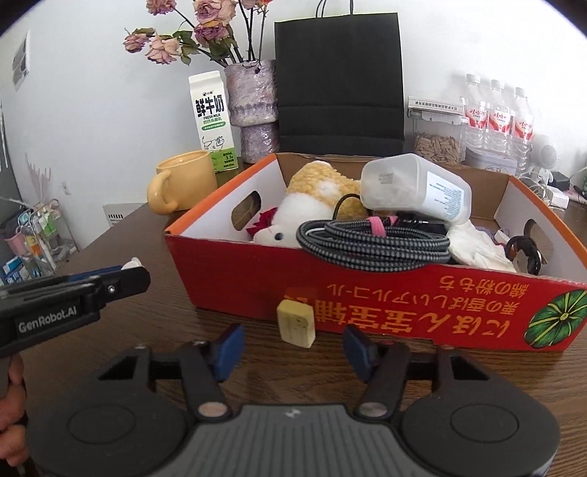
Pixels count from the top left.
How far is the box near (367, 294) from the spot at (276, 353)?
[A] 2.9 inches [B] 1.8 inches [C] 4.8 inches
A

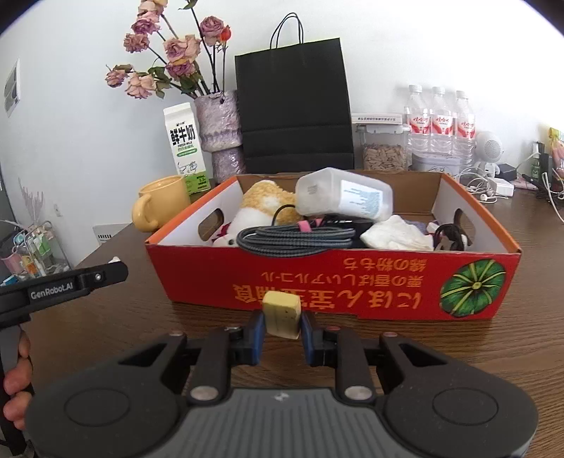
How far is the translucent plastic lidded container near (344, 197) from the spot at (64, 213)?
[A] 63.4 inches [B] 95.3 inches
A

